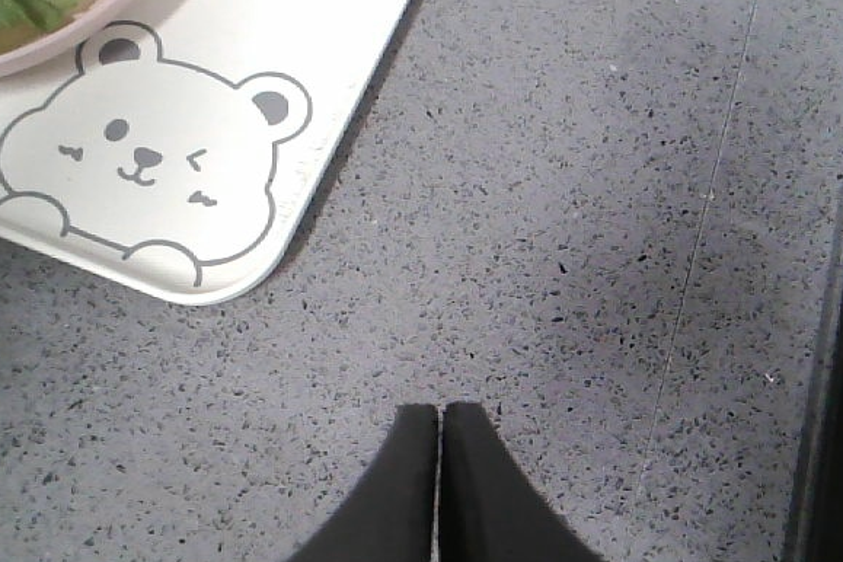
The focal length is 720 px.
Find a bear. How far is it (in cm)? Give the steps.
Pixel: (169, 168)
Endpoints: (38, 106), (269, 191)
Size in the image = √((269 - 38)² + (191 - 106)²) = 246 px
Actual size ≈ 10.2 cm
Depth = focal length · actual size / size in the image = 720 · 10.2 / 246 = 29.9 cm
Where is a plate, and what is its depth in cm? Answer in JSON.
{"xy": [61, 41], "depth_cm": 28.4}
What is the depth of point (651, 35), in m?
0.336
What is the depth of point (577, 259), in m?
0.291
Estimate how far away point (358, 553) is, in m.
0.073
